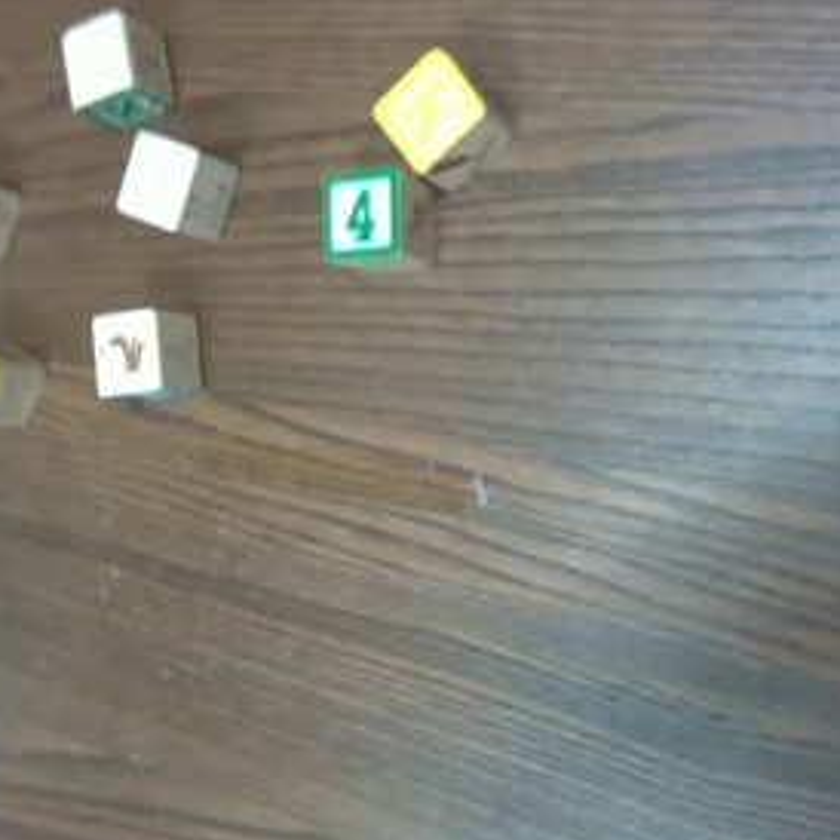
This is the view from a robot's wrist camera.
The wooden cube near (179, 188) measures 1.6 inches across.
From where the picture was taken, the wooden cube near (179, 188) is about 14.5 inches away.
